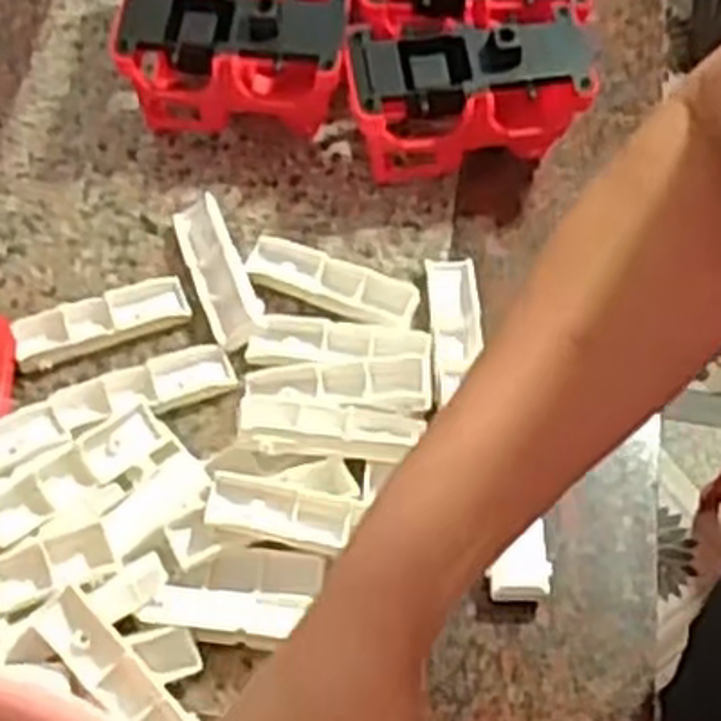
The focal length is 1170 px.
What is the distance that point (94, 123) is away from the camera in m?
0.84

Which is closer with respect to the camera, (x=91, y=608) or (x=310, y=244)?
(x=91, y=608)

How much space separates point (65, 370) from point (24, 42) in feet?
0.97

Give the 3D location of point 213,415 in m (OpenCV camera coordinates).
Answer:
(-0.093, 0.035, 0.728)

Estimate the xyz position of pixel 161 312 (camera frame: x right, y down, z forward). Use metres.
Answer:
(-0.130, -0.031, 0.752)

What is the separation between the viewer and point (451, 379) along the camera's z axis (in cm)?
73.6

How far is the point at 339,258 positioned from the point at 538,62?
0.585ft

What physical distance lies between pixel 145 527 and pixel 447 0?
1.340 feet

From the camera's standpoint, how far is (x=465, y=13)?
31.26 inches

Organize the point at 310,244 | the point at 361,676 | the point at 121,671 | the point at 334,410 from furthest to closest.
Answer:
the point at 310,244 → the point at 334,410 → the point at 121,671 → the point at 361,676

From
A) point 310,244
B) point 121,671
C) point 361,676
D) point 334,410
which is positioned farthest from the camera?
point 310,244

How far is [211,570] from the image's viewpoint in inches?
25.98

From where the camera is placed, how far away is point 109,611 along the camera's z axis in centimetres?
61.9

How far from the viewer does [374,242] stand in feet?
2.61

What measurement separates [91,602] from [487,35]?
1.409 ft

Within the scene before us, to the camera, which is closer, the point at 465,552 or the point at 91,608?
the point at 465,552

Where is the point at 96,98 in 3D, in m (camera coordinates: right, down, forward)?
(-0.195, -0.193, 0.848)

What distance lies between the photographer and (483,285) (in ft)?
2.59

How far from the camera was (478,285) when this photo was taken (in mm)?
778

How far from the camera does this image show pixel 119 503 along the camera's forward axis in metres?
0.65

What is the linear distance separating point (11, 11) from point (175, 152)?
0.19 m
